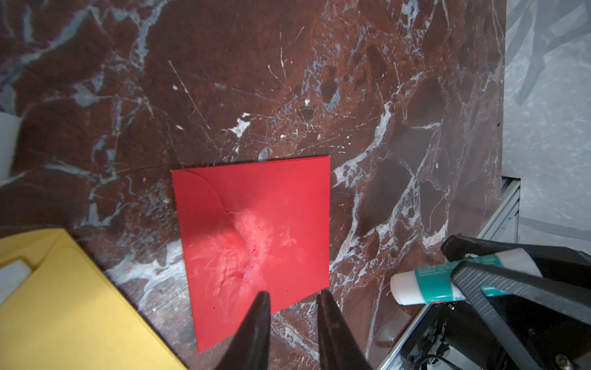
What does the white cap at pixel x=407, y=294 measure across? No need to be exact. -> about 2 cm
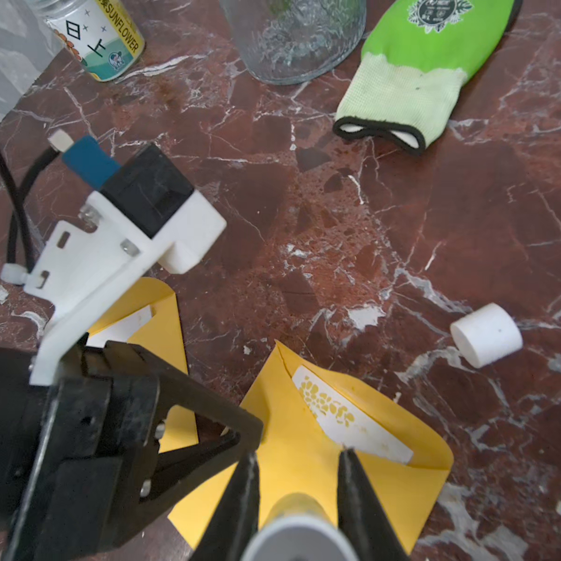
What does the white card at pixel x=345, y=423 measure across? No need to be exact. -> about 2 cm
